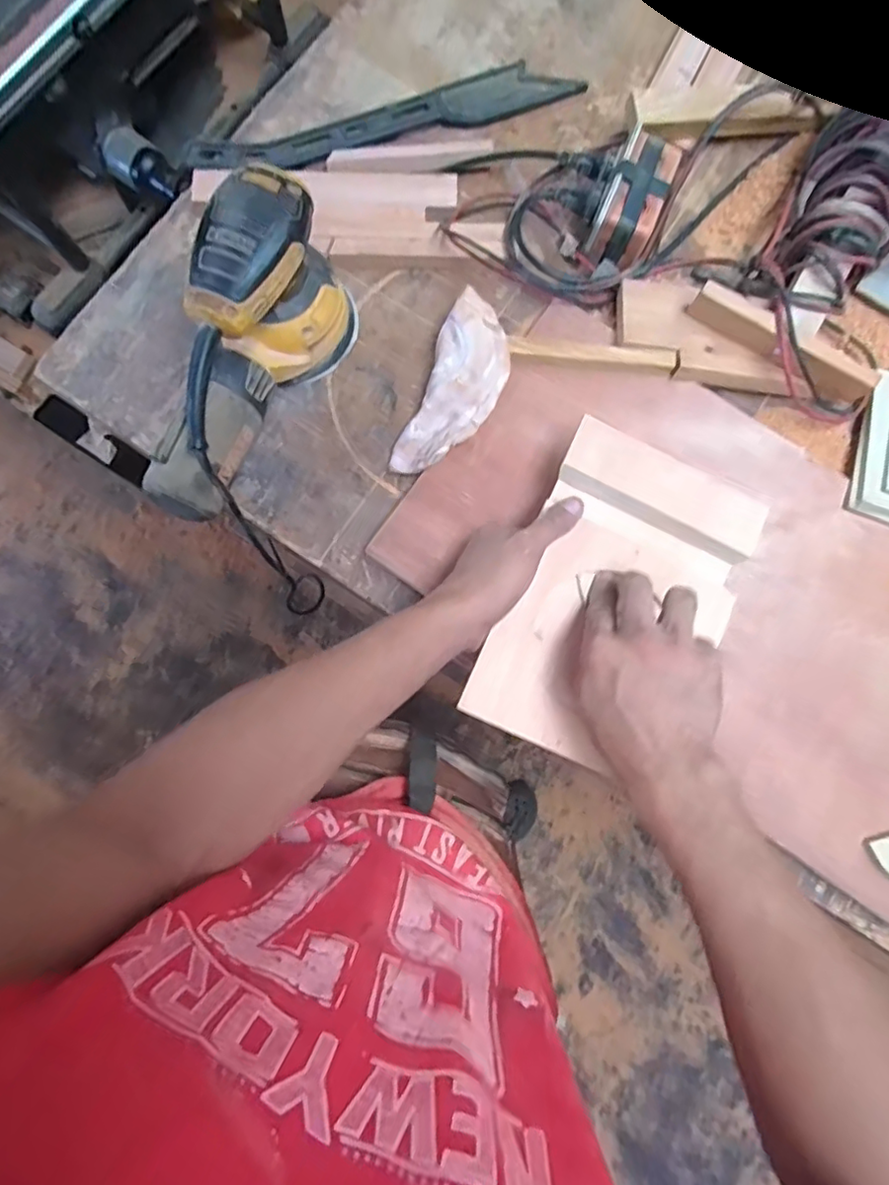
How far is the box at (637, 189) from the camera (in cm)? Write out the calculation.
Edge pixels: (650, 134), (595, 268)
Actual size ≈ 13.5 cm
Size in the image = √((650 - 595)² + (268 - 134)²) = 145 px
Focal length ≈ 590 px
Depth = focal length × actual size / size in the image = 590 × 13.5 / 145 = 54.9 cm
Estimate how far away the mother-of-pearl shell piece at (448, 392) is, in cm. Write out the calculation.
Edge pixels: (472, 288), (397, 475)
Actual size ≈ 17.8 cm
Size in the image = √((472 - 397)² + (475 - 288)²) = 201 px
Depth = focal length × actual size / size in the image = 590 × 17.8 / 201 = 52.2 cm
